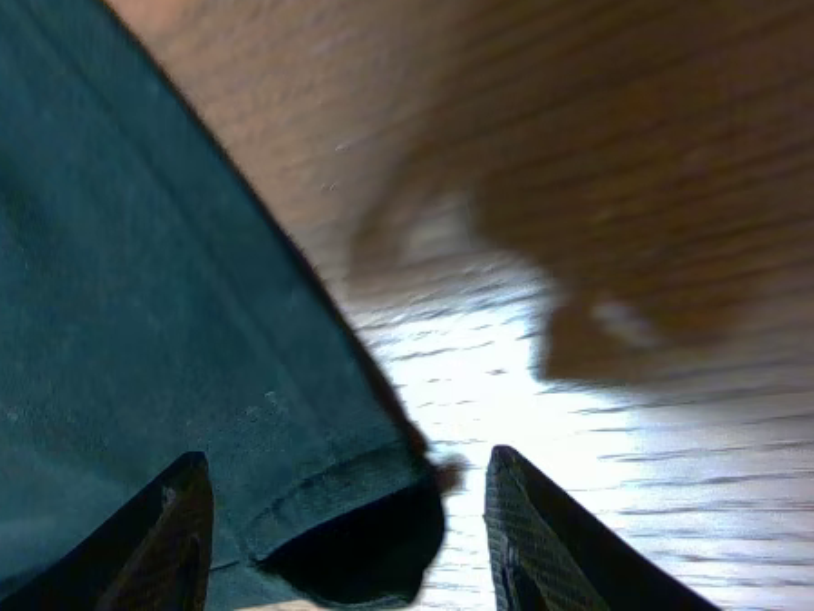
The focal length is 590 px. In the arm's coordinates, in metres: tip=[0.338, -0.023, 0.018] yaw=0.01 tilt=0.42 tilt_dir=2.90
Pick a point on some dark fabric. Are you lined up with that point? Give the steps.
Dark fabric: pixel (57, 323)
Spot straight below the gripper: (409, 399)
Offset right in the picture: about -0.103 m
Offset up in the picture: about -0.001 m
Picture right, in the arm's axes = (cos(yaw), sin(yaw)) = (cos(0.01), sin(0.01)) = (1.000, 0.010)
Picture up, in the arm's axes = (-sin(yaw), cos(yaw)) = (-0.010, 1.000)
Move = offset right * picture right + offset up * picture up = -0.103 * (1.000, 0.010) + (-0.001) * (-0.010, 1.000) = (-0.103, -0.002) m
New position = tip + move = (0.338, -0.023) + (-0.103, -0.002) = (0.235, -0.025) m
Distance to move = sqrt((-0.103)^2 + (-0.002)^2) = 0.103 m
Lined up (within 0.02 m)? 0.103 >= 0.02, so no
